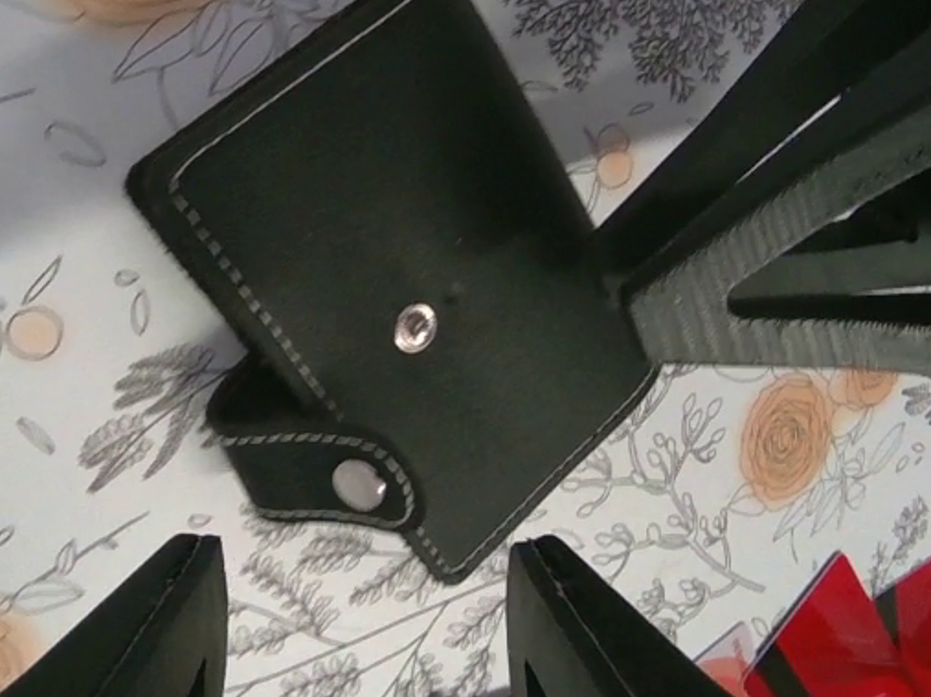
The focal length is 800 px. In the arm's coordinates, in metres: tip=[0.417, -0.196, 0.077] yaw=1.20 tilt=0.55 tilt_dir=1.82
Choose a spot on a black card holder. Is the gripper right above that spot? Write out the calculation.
Black card holder: at (360, 202)
Spot straight below the gripper: (240, 451)
Gap right in the picture ≈ 0.020 m
Gap up in the picture ≈ 0.044 m
Picture right, in the arm's axes = (cos(yaw), sin(yaw)) = (cos(1.20), sin(1.20)) = (0.362, 0.932)
Picture up, in the arm's axes = (-sin(yaw), cos(yaw)) = (-0.932, 0.362)
Move = gap right × picture right + gap up × picture up = 0.020 × (0.362, 0.932) + 0.044 × (-0.932, 0.362) = (-0.034, 0.035) m
Target = tip + move = (0.417, -0.196) + (-0.034, 0.035) = (0.383, -0.161) m
Length of the move = √((-0.034)² + 0.035²) = 0.049 m
Lined up (within 0.02 m)? 0.049 ≥ 0.02, so no
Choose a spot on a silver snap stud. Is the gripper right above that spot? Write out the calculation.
Silver snap stud: at (355, 477)
Spot straight below the gripper: (240, 451)
Gap right in the picture ≈ 0.016 m
Gap up in the picture ≈ -0.003 m
Picture right, in the arm's axes = (cos(yaw), sin(yaw)) = (cos(1.20), sin(1.20)) = (0.362, 0.932)
Picture up, in the arm's axes = (-sin(yaw), cos(yaw)) = (-0.932, 0.362)
Move = gap right × picture right + gap up × picture up = 0.016 × (0.362, 0.932) + (-0.003) × (-0.932, 0.362) = (0.009, 0.014) m
Target = tip + move = (0.417, -0.196) + (0.009, 0.014) = (0.426, -0.182) m
Length of the move = √(0.009² + 0.014²) = 0.017 m
Lined up (within 0.02 m)? 0.017 < 0.02, so yes
